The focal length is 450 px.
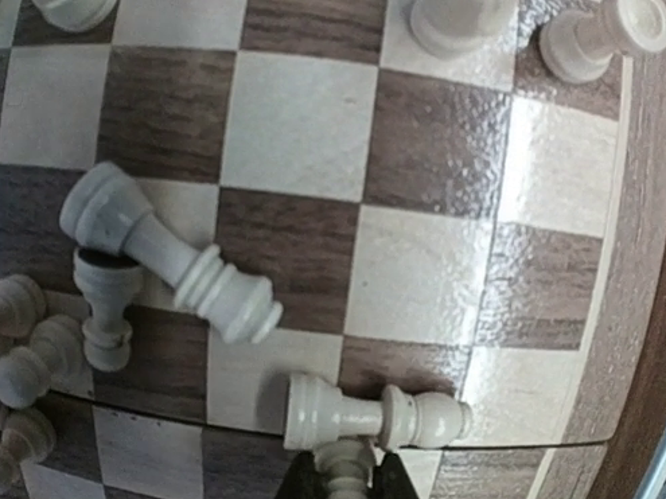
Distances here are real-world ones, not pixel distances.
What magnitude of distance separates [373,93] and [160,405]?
0.09 metres

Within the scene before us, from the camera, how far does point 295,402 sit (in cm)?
8.9

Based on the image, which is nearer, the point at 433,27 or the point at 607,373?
the point at 433,27

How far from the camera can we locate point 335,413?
0.09 meters

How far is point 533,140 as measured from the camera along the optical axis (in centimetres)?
9.4

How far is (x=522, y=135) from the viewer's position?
0.307 ft

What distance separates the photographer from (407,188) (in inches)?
3.75

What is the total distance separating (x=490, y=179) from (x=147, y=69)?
8.0 centimetres

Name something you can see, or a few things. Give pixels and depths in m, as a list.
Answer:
- board (304, 125): 0.093 m

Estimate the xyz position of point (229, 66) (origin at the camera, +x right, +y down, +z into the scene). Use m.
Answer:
(-0.022, -0.039, 0.090)

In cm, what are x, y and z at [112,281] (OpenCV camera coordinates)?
(-4.4, 0.7, 8.3)

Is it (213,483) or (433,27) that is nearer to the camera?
(433,27)

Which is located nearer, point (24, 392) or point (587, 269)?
point (24, 392)

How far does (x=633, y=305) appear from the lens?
0.10 metres

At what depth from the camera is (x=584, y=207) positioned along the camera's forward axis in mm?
97

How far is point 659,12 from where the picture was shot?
0.06 meters

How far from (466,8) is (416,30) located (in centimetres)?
2.4

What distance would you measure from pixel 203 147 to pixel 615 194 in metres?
0.10
